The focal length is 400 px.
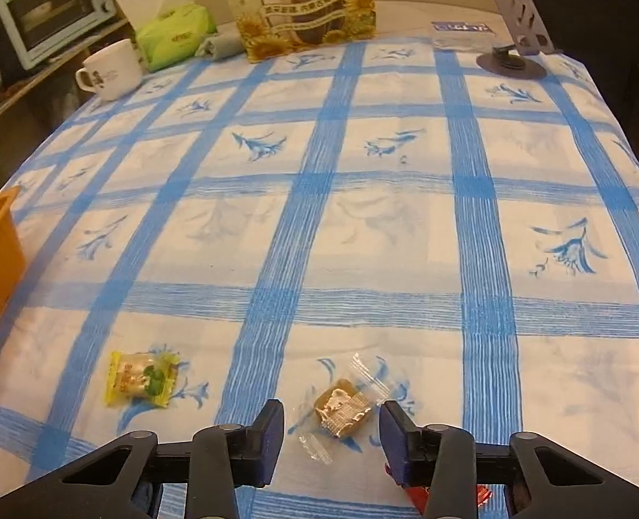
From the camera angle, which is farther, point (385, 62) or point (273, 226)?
point (385, 62)

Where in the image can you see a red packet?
[481,494]

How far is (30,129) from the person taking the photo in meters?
1.155

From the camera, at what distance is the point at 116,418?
0.190 m

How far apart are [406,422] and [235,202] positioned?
0.745 ft

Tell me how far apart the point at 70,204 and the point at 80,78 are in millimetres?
341

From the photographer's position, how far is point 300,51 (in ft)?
1.695

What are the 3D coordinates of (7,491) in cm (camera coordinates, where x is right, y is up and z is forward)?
(-19.6, -13.3, 16.2)

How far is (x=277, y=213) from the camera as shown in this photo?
279 mm

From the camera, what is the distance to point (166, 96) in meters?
0.501

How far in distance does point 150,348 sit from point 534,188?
275mm

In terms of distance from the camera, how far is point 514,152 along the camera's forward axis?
29.0cm

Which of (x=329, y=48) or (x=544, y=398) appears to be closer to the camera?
(x=544, y=398)

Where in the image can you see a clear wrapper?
(343,408)

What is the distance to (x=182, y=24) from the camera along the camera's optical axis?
22.94 inches

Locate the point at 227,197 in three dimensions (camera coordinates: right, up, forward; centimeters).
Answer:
(-6.9, 4.8, 30.2)

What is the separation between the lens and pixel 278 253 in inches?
9.88

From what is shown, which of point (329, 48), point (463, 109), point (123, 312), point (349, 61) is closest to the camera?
point (123, 312)

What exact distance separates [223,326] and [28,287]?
20.7 cm

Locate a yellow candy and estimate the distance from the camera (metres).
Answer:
(141,384), 0.191 metres
